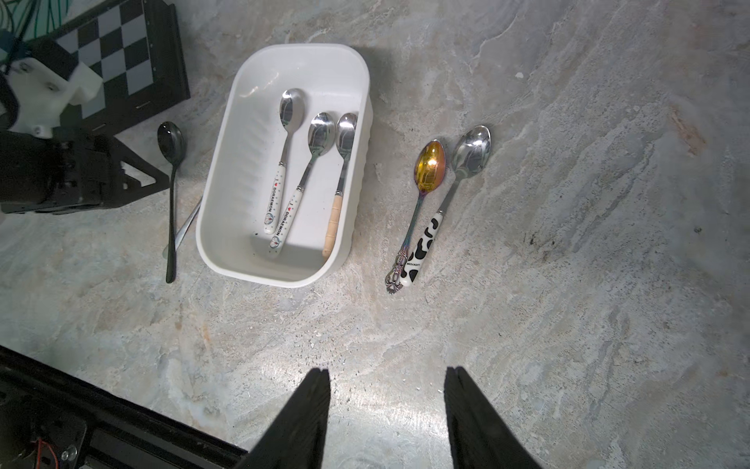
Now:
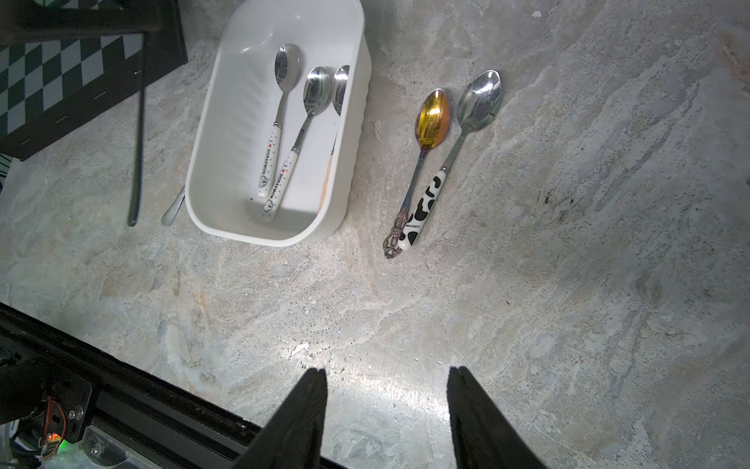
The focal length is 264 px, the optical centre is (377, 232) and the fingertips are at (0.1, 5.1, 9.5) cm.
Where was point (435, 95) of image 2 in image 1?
[433, 147]
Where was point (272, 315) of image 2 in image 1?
[277, 348]
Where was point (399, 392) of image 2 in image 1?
[401, 421]
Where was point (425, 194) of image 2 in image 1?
[424, 234]
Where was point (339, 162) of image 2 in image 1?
[349, 203]
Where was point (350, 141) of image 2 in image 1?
[356, 183]
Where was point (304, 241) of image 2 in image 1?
[313, 281]
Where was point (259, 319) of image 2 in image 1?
[265, 352]
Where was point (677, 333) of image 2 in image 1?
[643, 360]
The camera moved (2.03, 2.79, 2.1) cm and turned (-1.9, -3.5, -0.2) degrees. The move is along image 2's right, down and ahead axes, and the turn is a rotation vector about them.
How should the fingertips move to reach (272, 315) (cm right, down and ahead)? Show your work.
In image 1: (277, 348)
Lens distortion: small
Corrected for the turn = (277, 348) rotated by (1.9, 3.5, 0.2) degrees = (296, 335)
Parallax in x = 296 - 272 = 24 px
Pixels from centre = 296 - 377 = -81 px
Depth = (focal length · move right - pixels from centre · move ahead) / parallax = (264 · 2.03 - (-81) · 2.1) / 24 = (535.92 - (-170.1)) / 24 = 706.02 / 24 = 29.4 cm
Right of the camera ≈ -11.9 cm
Down from the camera ≈ 8.7 cm
From the fingertips = (right, down, depth) - fingertips = (-11.9, 8.7, 29.4) - (0.1, 5.1, 9.5) = (-12.0, 3.6, 19.9) cm
Would closing now pinch that exact spot? no
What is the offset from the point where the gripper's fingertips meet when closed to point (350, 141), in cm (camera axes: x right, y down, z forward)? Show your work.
In image 1: (356, 183)
Lens distortion: small
Corrected for the turn = (356, 183) rotated by (1.9, 3.5, 0.2) degrees = (372, 174)
Parallax in y = 174 - 141 = 33 px
Pixels from centre = 174 - 232 = -58 px
Depth = (focal length · move down - pixels from centre · move ahead) / parallax = (264 · 2.79 - (-58) · 2.1) / 33 = (736.56 - (-121.8)) / 33 = 858.36 / 33 = 26.0 cm
Right of the camera ≈ -2.7 cm
Down from the camera ≈ -8.3 cm
From the fingertips = (right, down, depth) - fingertips = (-2.7, -8.3, 26.0) - (0.1, 5.1, 9.5) = (-2.8, -13.4, 16.5) cm
Would closing now pinch that exact spot? no
